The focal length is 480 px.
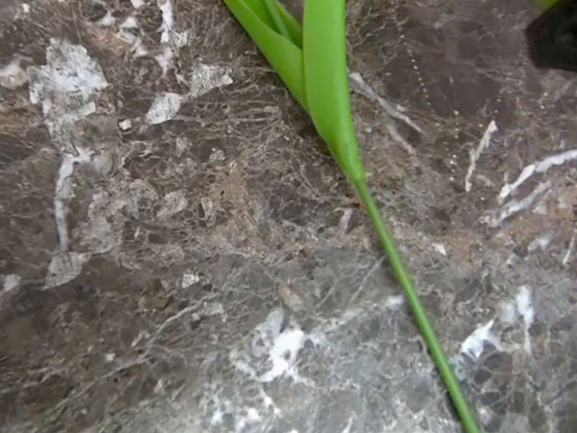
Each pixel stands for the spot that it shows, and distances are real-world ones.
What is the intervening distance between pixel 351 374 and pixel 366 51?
0.143 metres

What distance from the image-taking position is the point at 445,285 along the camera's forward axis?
0.235 metres

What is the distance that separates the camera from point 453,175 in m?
0.244

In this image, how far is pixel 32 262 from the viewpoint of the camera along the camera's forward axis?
0.618ft

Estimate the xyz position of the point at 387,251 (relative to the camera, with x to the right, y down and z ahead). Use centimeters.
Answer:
(4.4, 1.5, 23.0)

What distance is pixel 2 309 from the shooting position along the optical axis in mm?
183

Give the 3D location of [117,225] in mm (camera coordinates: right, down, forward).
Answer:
(-75, 3, 199)

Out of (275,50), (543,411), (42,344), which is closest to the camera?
(42,344)

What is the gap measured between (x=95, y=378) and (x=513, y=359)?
0.187 metres

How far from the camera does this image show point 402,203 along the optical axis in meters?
0.235

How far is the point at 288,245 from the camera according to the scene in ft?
0.715

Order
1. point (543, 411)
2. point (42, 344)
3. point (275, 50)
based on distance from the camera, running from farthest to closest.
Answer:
point (543, 411), point (275, 50), point (42, 344)

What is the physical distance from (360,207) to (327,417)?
8.8 centimetres

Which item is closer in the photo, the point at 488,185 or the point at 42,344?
the point at 42,344

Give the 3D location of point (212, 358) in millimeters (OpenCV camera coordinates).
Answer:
(-34, 56, 203)

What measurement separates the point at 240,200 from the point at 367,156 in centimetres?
6.5

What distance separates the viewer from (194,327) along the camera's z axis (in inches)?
7.98

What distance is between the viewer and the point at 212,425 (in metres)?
0.200

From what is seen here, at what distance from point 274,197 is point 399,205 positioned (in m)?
0.060

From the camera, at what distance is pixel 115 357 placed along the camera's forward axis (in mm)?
193

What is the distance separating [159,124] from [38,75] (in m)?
0.057

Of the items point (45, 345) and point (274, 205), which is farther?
point (274, 205)

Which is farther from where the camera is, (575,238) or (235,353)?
(575,238)
